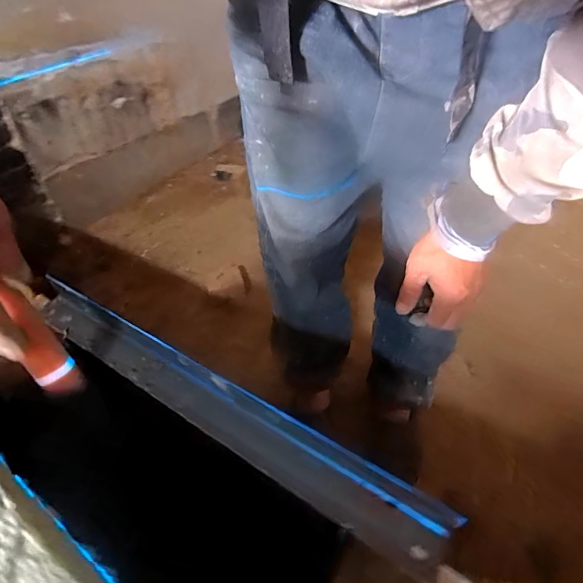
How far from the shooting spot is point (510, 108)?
1.211ft

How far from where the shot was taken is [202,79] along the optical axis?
1753mm

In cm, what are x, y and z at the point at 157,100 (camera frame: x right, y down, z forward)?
(-57.9, -82.5, 160.1)

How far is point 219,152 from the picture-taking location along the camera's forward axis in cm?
206.5

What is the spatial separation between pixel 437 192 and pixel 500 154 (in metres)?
0.097

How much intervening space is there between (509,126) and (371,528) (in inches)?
14.45

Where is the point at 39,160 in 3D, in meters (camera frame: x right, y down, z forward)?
(-0.889, -0.464, 1.310)

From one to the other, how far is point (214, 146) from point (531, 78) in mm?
1829

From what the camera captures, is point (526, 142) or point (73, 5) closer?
point (526, 142)

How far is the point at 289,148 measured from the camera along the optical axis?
47.8 cm

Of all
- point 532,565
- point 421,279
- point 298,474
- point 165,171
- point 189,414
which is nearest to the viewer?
point 298,474

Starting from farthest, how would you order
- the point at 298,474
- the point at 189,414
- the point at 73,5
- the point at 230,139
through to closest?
the point at 230,139, the point at 73,5, the point at 189,414, the point at 298,474

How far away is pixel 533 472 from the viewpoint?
2.617ft

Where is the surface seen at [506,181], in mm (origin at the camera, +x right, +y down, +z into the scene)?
(206, -106, 367)

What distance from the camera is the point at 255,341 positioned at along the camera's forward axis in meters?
1.046

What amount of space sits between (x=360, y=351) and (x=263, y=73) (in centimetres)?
76.5

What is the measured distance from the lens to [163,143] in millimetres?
1761

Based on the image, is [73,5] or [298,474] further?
[73,5]

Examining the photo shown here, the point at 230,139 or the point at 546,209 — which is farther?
the point at 230,139

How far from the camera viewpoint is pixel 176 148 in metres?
1.814

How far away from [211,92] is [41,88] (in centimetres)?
79.8

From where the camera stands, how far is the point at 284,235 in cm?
53.2

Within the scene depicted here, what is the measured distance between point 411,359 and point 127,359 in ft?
1.659
